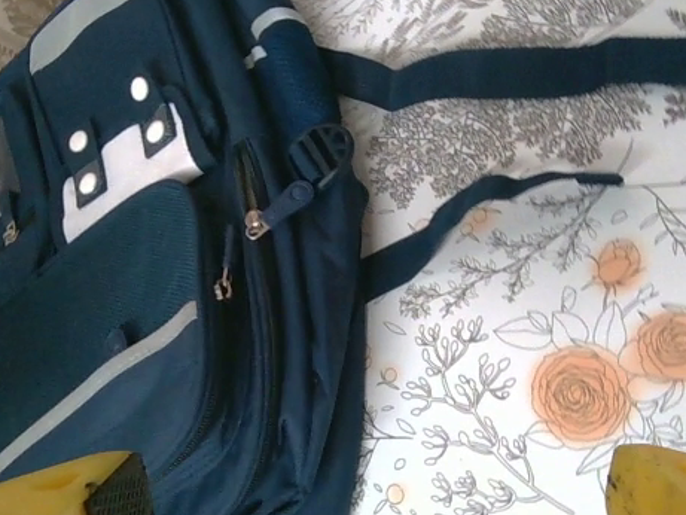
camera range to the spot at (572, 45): 27 cm
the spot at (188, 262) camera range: 28 cm
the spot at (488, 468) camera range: 25 cm
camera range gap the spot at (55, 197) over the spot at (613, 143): 14 cm
